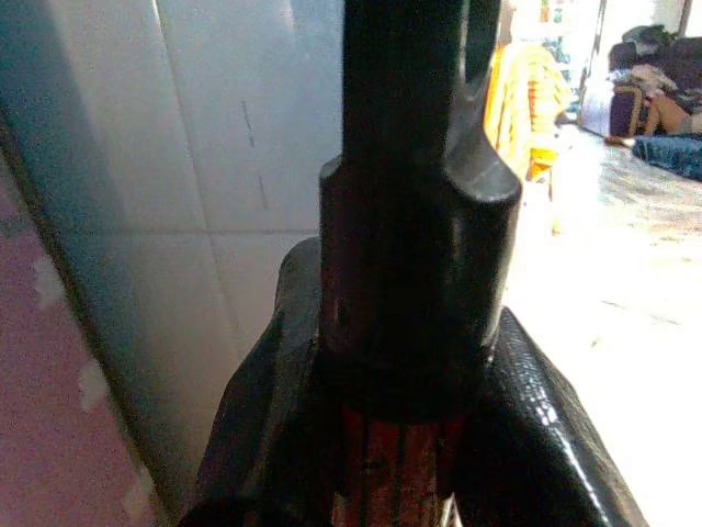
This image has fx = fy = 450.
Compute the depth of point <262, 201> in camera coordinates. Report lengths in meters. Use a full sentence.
The estimated depth of point <262, 201> from the camera is 0.401 m.
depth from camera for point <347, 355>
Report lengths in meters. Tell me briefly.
Measured from the camera, point <347, 355> is 0.058 m away.
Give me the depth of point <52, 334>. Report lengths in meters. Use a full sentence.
As far as I can tell, point <52, 334> is 0.342 m from the camera.
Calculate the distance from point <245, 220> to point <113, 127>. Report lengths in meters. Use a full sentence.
The vector from point <245, 220> to point <113, 127> has a length of 0.138 m.
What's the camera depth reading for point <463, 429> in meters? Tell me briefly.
The range from the camera to point <463, 429> is 0.062 m.
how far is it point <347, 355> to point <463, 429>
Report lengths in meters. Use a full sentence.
Measured in 3D, the distance from point <347, 355> to point <463, 429> is 0.020 m.
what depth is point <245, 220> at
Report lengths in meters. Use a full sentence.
In this image, the depth of point <245, 220> is roughly 0.414 m.
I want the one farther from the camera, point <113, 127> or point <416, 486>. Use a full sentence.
Between point <113, 127> and point <416, 486>, the object deeper in the scene is point <113, 127>.
